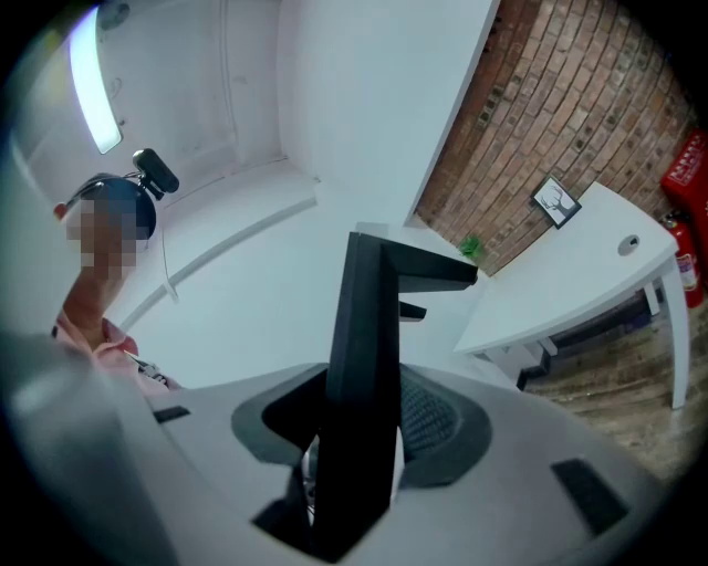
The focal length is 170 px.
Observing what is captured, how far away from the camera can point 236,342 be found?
68.3 cm

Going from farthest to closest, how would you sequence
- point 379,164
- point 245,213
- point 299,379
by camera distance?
point 245,213 > point 379,164 > point 299,379

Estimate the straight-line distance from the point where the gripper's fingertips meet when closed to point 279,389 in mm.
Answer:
52

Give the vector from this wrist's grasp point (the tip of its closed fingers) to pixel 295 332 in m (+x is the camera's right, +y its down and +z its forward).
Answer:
(-0.305, 0.200, 0.654)

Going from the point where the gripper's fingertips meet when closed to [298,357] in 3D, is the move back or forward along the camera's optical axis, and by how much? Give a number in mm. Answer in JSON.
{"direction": "forward", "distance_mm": 597}

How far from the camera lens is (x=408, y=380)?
0.083 meters

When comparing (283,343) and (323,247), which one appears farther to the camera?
(323,247)

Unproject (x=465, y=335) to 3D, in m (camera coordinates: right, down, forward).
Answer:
(0.505, 0.267, 0.706)

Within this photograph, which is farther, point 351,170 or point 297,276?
point 351,170

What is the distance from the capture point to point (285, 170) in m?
1.402

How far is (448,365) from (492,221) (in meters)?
0.779

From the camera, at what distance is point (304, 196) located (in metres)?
1.221

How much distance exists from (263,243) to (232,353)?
0.690 m

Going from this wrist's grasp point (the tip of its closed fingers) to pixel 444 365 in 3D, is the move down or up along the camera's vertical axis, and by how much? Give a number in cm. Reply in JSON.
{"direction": "down", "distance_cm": 33.6}

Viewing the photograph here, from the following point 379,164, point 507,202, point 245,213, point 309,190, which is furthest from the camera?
point 309,190

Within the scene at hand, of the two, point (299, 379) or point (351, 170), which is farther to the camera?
point (351, 170)

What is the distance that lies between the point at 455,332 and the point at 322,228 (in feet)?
3.452

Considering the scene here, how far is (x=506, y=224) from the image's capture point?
0.689 metres

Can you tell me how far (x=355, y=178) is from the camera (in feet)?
3.543

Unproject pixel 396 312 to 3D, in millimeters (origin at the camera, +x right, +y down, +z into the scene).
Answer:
(25, 22, 111)

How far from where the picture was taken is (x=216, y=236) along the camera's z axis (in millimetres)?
915

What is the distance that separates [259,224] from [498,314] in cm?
146.1

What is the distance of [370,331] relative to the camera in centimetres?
10.3

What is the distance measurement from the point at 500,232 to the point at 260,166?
216.5cm

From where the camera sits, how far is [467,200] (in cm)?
78.4

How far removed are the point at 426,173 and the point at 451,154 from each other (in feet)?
0.604

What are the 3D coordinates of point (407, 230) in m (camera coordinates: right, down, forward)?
(0.311, -0.327, 1.049)
